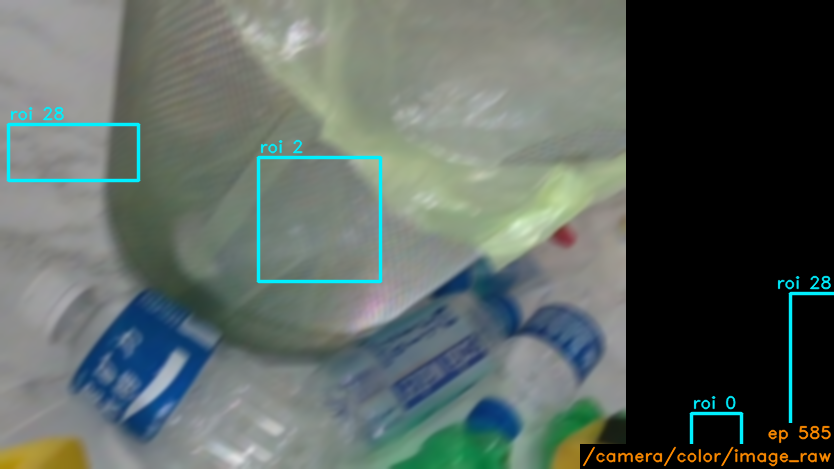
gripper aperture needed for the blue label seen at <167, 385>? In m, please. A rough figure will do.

0.04m

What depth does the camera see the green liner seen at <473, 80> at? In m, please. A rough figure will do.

0.14m

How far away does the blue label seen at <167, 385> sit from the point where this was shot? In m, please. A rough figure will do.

0.28m

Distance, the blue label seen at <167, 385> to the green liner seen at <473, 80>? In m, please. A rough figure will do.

0.19m

